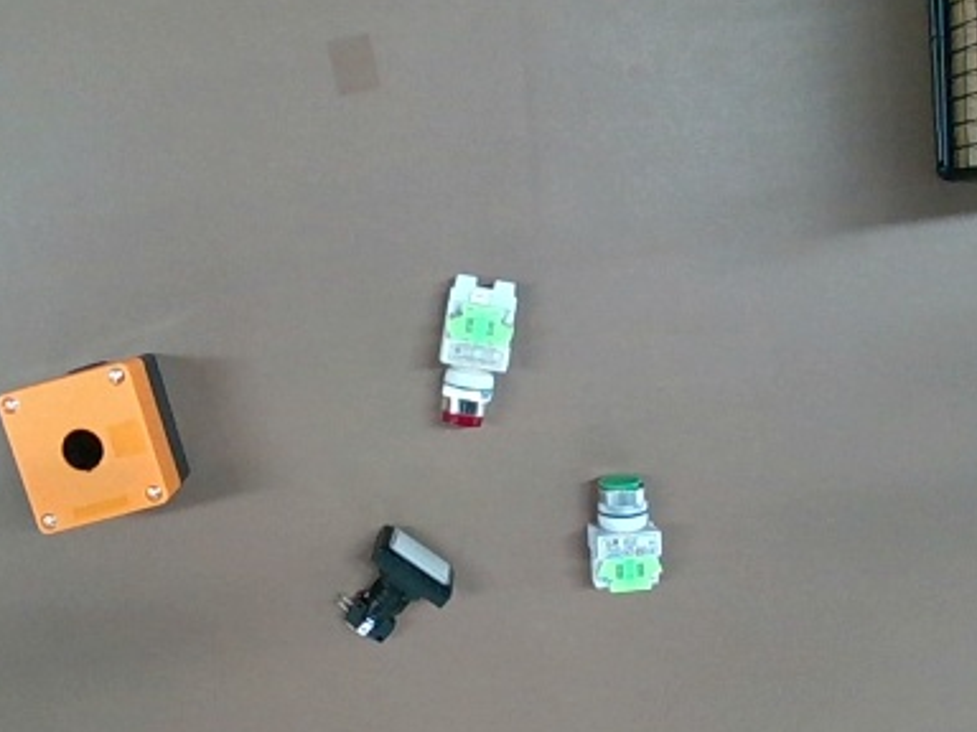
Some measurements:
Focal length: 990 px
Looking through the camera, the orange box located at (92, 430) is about 50.8 cm away.
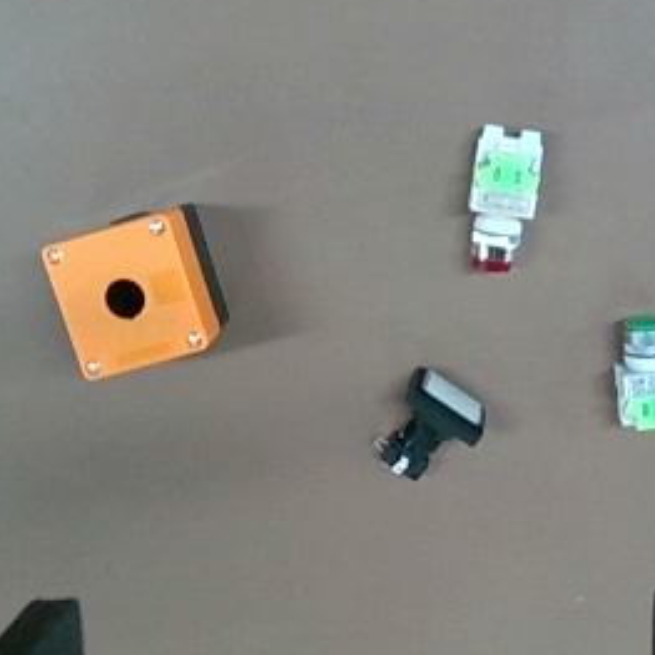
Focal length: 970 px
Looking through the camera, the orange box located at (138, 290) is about 52.5 cm away.
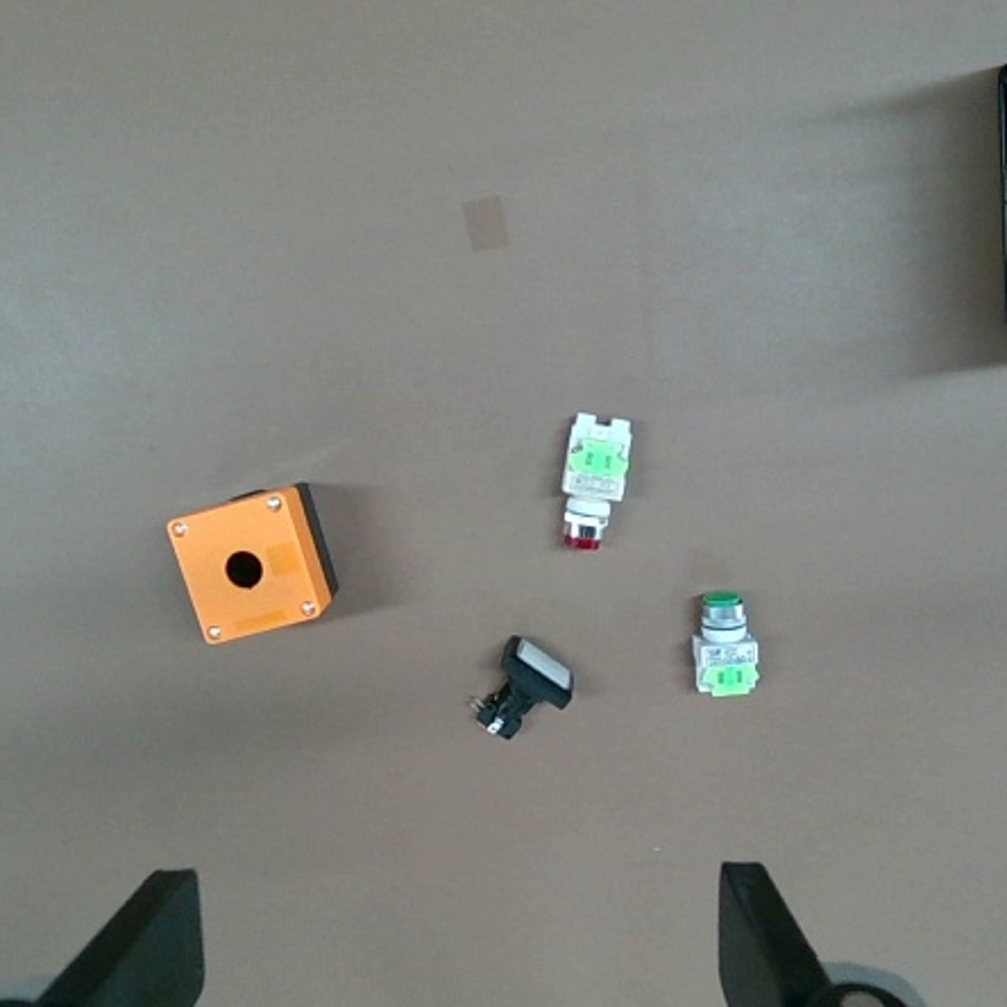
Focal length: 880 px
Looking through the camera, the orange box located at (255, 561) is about 51.7 cm away.
